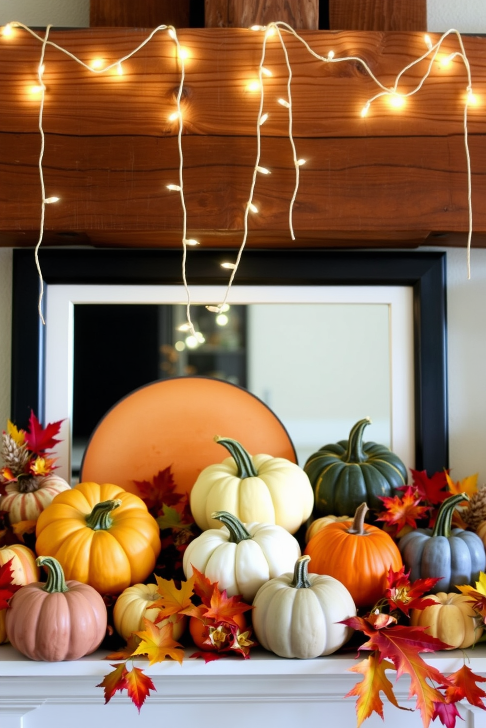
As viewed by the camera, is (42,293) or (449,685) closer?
(449,685)

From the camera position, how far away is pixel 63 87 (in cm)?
100

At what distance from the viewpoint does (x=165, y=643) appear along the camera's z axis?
0.77 meters

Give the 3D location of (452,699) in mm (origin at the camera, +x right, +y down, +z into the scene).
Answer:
(256, 410, 733)

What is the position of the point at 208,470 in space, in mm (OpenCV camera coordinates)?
(-56, 173, 972)

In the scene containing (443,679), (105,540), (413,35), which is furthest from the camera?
(413,35)

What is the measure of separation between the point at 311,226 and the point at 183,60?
347mm

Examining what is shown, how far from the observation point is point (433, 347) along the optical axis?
45.1 inches

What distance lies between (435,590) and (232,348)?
56 cm

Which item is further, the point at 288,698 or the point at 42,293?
the point at 42,293

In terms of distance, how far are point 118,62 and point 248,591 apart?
2.75 feet

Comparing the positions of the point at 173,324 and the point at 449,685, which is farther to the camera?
the point at 173,324

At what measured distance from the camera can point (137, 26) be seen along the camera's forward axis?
3.49 feet

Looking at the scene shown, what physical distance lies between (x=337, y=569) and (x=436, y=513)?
0.83ft

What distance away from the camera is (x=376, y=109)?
40.0 inches

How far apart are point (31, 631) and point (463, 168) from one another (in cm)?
96

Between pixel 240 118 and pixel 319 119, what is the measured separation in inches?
5.2

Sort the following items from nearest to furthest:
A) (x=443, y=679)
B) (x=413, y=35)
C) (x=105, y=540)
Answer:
(x=443, y=679), (x=105, y=540), (x=413, y=35)

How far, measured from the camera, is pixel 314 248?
1.15m

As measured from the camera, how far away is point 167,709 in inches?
31.4

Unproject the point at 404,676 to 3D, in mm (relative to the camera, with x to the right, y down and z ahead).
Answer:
(214, 413, 792)

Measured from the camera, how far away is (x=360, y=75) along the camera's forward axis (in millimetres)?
1010

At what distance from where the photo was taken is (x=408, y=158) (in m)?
1.01
